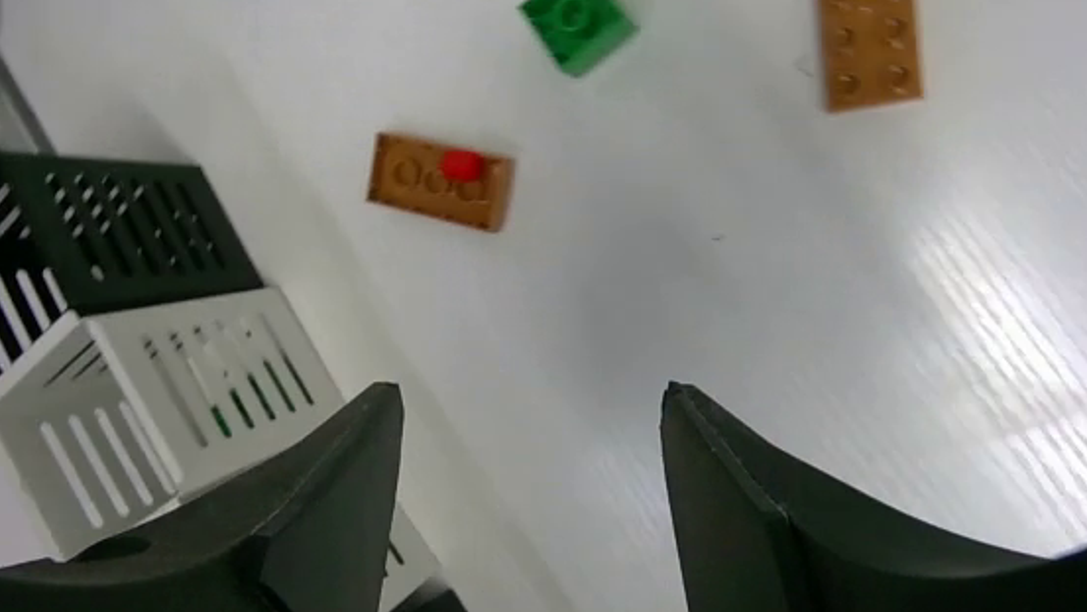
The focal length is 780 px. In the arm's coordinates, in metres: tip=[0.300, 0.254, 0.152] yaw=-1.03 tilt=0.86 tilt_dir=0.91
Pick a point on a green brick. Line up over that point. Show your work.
Green brick: pixel (576, 16)
Going straight down, the gripper lands at: (701, 314)
Error right in the image ≈ -0.045 m
Error up in the image ≈ 0.114 m
Image right, in the arm's axes = (cos(yaw), sin(yaw)) = (cos(-1.03), sin(-1.03)) = (0.515, -0.857)
Image up, in the arm's axes = (-sin(yaw), cos(yaw)) = (0.857, 0.515)
Move = error right × image right + error up × image up = -0.045 × (0.515, -0.857) + 0.114 × (0.857, 0.515) = (0.075, 0.097) m
New position = tip + move = (0.300, 0.254) + (0.075, 0.097) = (0.375, 0.351) m
Distance to move = √(0.075² + 0.097²) = 0.123 m
Lined up before the move (within 0.02 m)? 0.123 ≥ 0.02, so no
